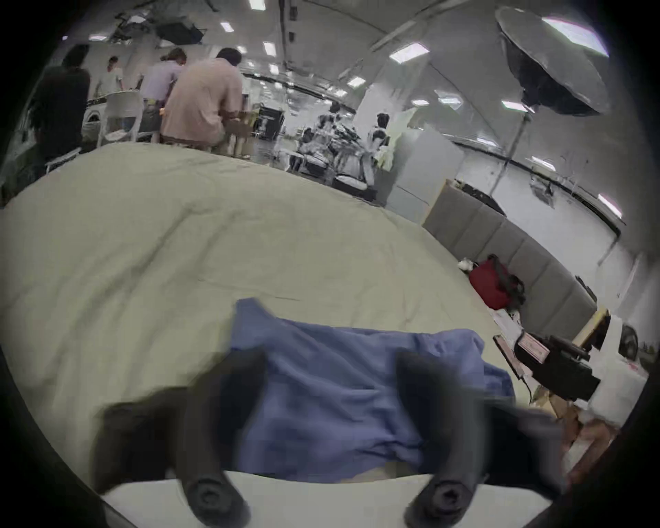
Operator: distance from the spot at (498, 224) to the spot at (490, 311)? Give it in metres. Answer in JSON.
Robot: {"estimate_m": 0.48}
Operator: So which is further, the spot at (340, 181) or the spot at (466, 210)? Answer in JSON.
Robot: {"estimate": "spot at (340, 181)"}
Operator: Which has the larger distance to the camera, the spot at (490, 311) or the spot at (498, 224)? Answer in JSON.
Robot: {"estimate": "spot at (498, 224)"}
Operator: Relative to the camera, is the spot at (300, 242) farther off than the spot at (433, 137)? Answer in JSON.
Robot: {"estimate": false}
